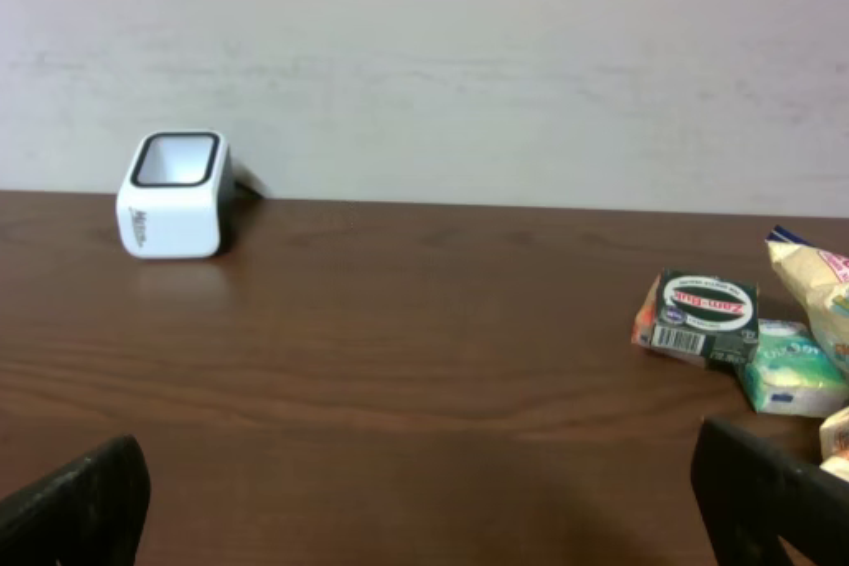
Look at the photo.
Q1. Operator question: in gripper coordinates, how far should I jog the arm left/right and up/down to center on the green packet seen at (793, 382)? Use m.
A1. To line the gripper up with the green packet seen at (793, 382) in its own frame, it should move 0.24 meters to the right and 0.12 meters down.

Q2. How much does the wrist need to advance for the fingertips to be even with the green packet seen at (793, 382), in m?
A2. Approx. 0.21 meters.

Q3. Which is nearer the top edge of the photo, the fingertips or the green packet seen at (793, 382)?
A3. The green packet seen at (793, 382) is closer to the top edge than the fingertips.

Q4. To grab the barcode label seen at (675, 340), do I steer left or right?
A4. For the barcode label seen at (675, 340), it's right.

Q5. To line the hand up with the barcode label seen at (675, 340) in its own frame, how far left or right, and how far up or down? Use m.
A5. Move 0.18 meters to the right and 0.12 meters down.

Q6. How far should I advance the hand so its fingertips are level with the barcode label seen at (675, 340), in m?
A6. 0.25 meters forward.

